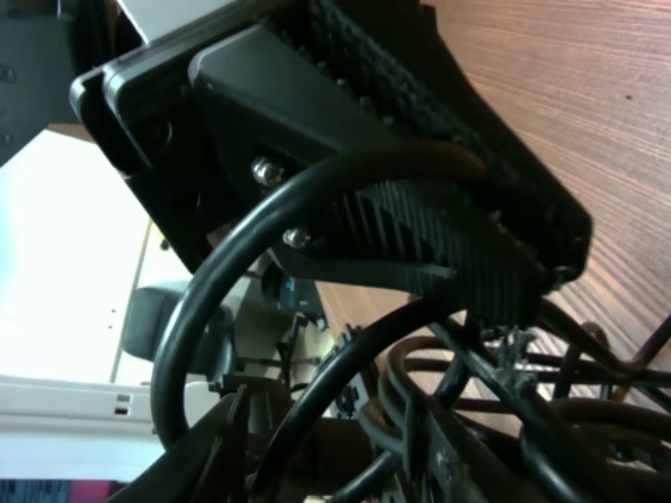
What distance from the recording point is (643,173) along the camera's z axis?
25.3 cm

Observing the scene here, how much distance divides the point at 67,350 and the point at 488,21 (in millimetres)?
2993

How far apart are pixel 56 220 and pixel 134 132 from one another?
2672mm

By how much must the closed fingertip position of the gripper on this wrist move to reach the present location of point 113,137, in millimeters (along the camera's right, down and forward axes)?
(-50, -61, 8)

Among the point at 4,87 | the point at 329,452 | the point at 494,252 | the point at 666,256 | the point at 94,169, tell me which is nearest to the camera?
the point at 494,252

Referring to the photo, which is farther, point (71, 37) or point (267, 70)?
point (71, 37)

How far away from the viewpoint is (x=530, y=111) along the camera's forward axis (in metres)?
0.343

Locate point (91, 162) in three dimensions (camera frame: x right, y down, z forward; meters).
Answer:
(-1.242, -0.452, 2.282)

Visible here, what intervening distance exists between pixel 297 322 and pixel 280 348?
0.710ft

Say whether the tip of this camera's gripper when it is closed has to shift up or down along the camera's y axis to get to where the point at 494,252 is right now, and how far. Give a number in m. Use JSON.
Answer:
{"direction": "up", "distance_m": 0.035}

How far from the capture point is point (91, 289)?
101.17 inches

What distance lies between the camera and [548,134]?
0.321 m

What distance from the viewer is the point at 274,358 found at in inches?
108.12

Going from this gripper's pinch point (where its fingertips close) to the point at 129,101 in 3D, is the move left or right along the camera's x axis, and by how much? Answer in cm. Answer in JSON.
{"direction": "left", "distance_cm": 4.2}

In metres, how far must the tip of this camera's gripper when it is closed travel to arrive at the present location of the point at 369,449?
0.313

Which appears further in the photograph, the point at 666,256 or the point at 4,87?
the point at 666,256

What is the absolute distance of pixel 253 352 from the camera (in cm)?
269.4

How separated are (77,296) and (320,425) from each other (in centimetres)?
263.8

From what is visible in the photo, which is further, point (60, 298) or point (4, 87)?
point (60, 298)

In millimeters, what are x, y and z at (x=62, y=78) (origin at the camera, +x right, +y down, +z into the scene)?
(-98, -62, 160)

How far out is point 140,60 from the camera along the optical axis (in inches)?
3.77

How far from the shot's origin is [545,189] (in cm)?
7.1

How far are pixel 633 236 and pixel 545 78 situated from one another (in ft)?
0.485

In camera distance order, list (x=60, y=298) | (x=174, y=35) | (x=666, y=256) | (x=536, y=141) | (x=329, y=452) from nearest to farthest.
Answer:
(x=174, y=35) → (x=666, y=256) → (x=536, y=141) → (x=329, y=452) → (x=60, y=298)

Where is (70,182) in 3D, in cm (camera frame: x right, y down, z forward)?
(-135.0, -35.2, 228.2)

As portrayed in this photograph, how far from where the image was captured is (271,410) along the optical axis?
343mm

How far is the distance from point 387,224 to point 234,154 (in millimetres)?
39
